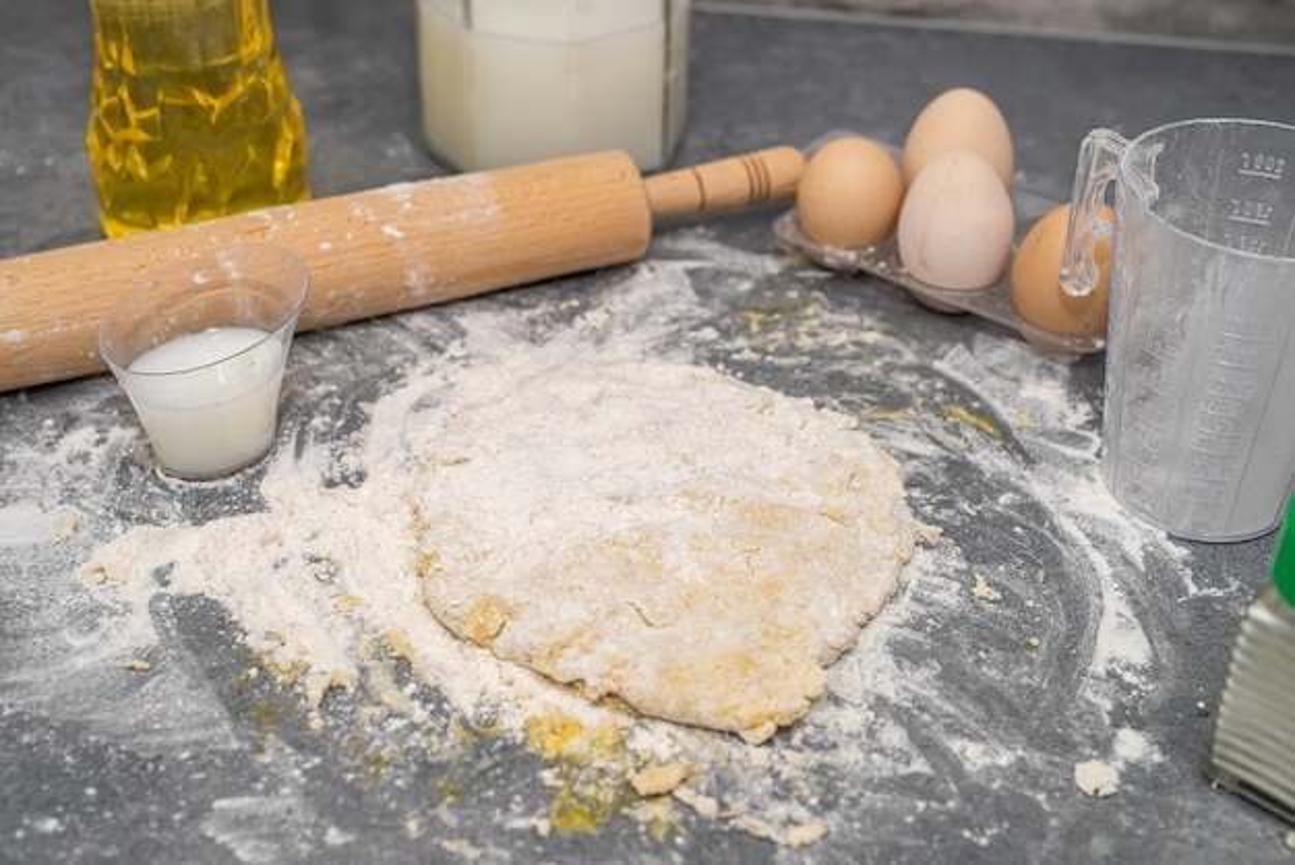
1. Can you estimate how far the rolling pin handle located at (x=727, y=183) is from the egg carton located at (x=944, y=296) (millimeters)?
That's roughly 115 mm.
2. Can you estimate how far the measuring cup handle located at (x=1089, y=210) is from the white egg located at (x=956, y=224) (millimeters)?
That's roughly 76 mm.
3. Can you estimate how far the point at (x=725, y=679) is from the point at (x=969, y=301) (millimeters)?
That's roughly 241 mm.
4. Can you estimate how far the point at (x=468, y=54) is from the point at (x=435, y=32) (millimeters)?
That's roughly 27 mm.
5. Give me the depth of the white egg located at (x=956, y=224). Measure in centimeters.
The camera is 87.9 cm from the white egg located at (x=956, y=224).
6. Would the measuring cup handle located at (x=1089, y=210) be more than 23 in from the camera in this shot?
Yep
